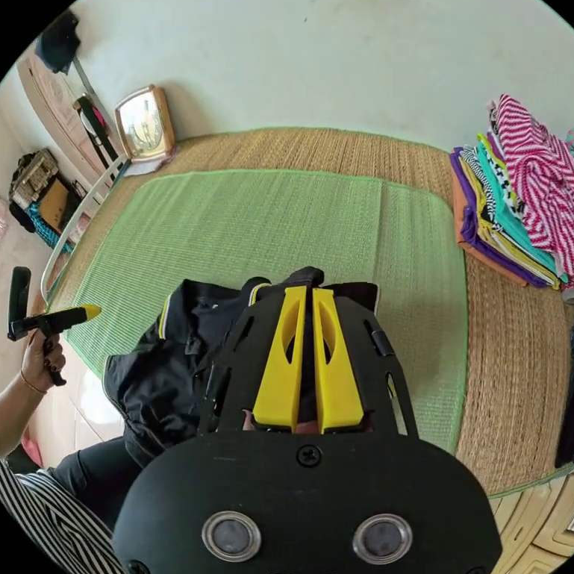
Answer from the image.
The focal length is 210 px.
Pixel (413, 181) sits 63.6 cm from the camera.
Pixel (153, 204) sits 86.6 cm from the camera.
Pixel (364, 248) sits 56.1 cm from the camera.
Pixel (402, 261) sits 52.5 cm from the camera.
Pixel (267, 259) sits 60.9 cm from the camera.
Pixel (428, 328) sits 44.3 cm from the camera.
